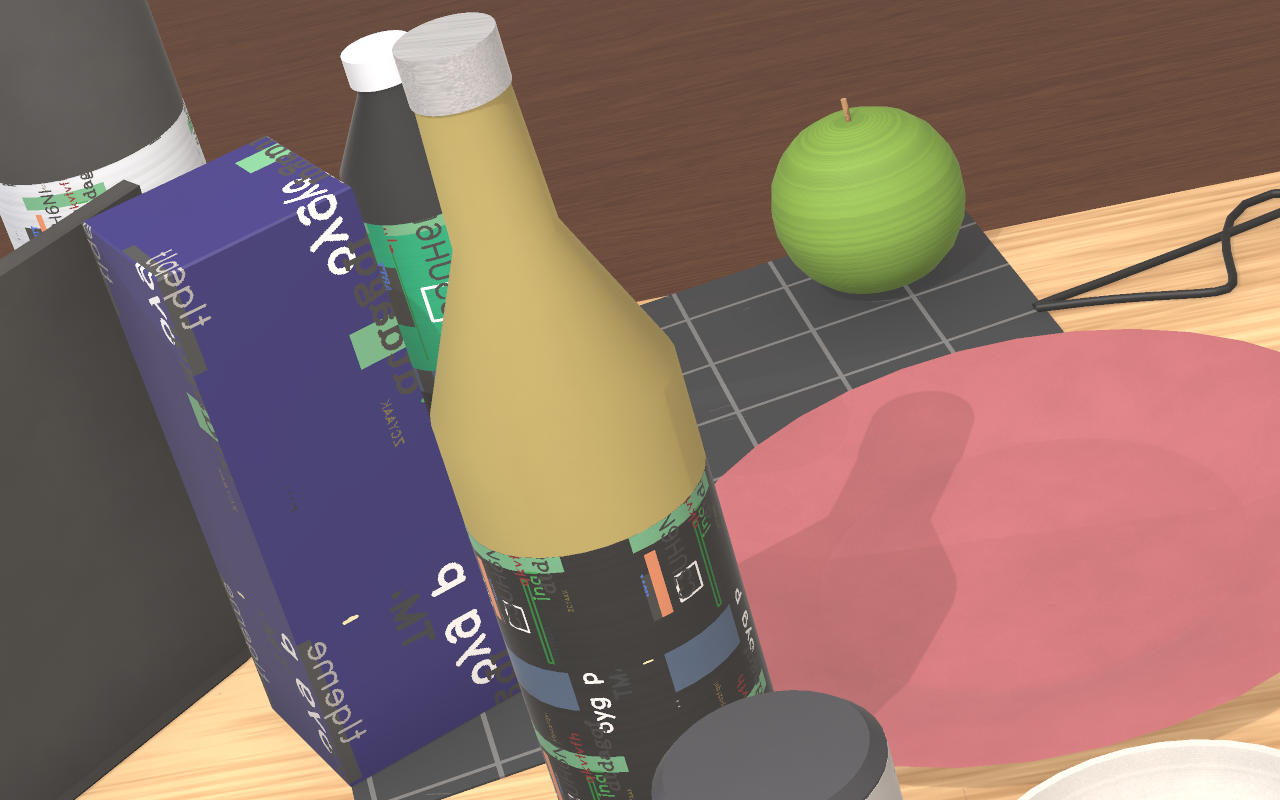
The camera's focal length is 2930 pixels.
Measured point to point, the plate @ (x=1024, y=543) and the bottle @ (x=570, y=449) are 27.7 cm apart.
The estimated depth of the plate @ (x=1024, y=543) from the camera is 106.2 cm.
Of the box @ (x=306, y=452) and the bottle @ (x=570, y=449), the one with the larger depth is the box.
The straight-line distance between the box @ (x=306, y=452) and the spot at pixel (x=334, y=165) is 264.2 cm.
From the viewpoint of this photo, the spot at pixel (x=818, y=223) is 122.0 cm away.
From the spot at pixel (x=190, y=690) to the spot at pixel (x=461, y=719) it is 12.0 cm.
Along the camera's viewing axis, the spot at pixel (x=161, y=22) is 420.3 cm out.
